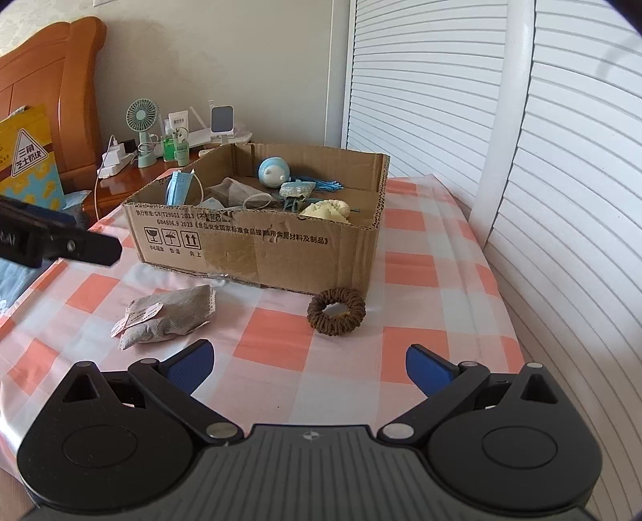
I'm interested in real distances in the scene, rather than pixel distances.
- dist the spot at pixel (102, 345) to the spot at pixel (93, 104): 88 cm.
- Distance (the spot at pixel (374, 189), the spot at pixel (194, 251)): 29 cm.
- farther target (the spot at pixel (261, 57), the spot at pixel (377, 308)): The spot at pixel (261, 57).
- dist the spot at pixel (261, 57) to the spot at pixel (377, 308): 97 cm.
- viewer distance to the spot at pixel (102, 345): 22 cm.
